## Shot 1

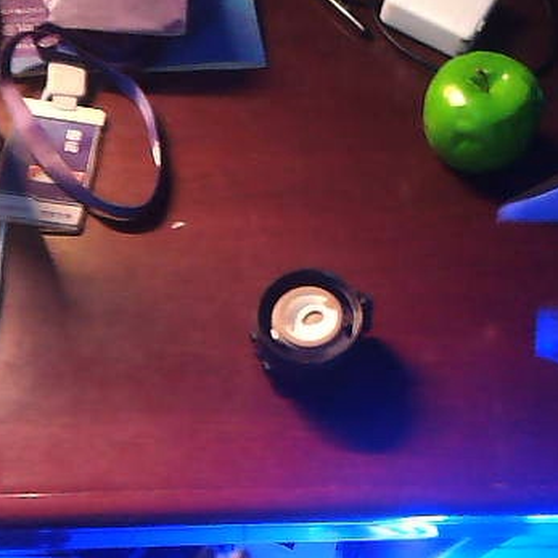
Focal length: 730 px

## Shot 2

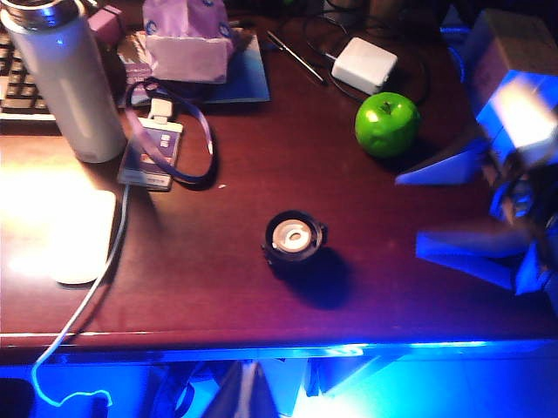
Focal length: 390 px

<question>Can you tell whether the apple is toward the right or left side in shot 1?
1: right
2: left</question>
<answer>1</answer>
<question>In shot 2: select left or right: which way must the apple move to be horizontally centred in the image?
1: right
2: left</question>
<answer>2</answer>
